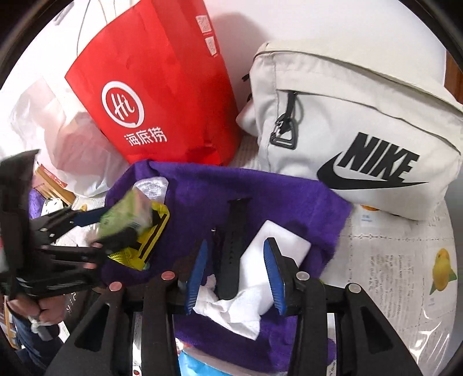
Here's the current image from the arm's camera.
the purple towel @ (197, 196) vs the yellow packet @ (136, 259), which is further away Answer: Between the purple towel @ (197, 196) and the yellow packet @ (136, 259), the object deeper in the scene is the purple towel.
